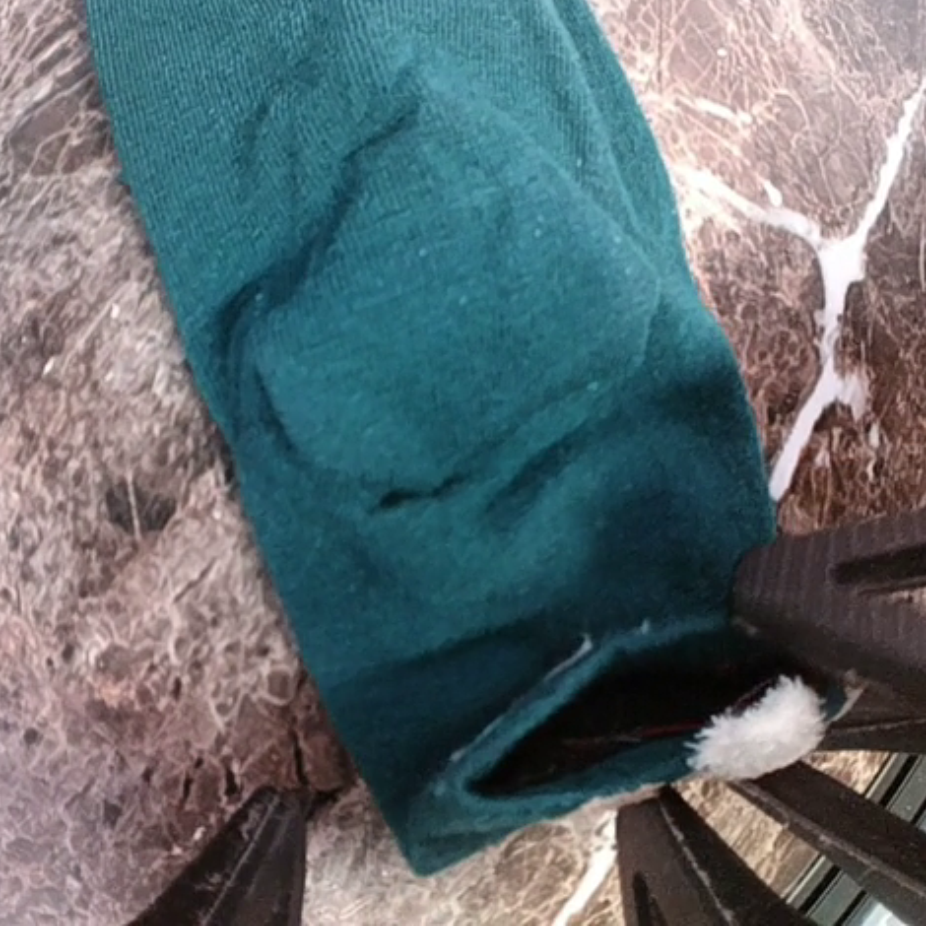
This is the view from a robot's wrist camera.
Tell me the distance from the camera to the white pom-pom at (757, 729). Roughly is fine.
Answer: 0.08 metres
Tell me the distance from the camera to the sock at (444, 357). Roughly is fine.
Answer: 0.09 metres
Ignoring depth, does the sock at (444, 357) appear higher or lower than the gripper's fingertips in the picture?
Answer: Higher
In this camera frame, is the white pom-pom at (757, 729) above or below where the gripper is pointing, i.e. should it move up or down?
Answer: Up
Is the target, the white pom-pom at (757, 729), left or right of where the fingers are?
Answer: Right
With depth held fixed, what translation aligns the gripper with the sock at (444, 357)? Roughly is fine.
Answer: Left: 0.00 metres; up: 0.06 metres
